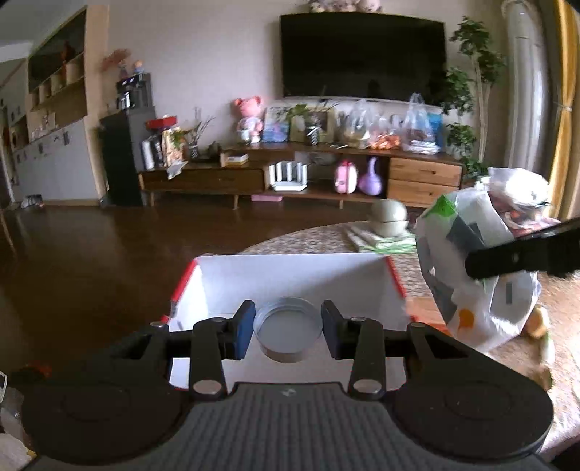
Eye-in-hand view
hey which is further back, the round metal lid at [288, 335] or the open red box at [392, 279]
The open red box is further away.
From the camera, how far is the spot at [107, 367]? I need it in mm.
58 millimetres or so.
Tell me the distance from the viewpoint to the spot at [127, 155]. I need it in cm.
It's roughly 198.5 centimetres from the lens.
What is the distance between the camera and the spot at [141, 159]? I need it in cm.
Looks like 204.5 centimetres.
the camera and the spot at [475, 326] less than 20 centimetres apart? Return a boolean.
True
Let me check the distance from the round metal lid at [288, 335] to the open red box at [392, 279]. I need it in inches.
About 9.3 inches apart.
